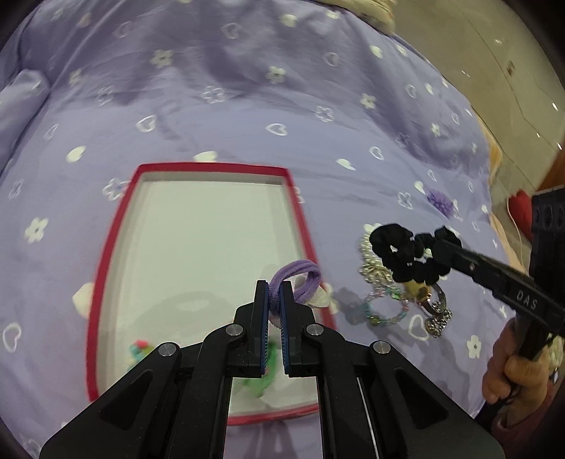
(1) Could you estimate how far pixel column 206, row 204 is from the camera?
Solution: 26 centimetres
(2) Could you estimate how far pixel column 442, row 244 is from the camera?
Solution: 14 centimetres
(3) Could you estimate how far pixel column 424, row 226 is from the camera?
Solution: 34 centimetres
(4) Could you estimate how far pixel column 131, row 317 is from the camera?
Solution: 16 centimetres
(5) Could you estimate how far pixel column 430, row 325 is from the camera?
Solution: 22 centimetres
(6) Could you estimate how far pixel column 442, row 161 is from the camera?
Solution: 51 centimetres
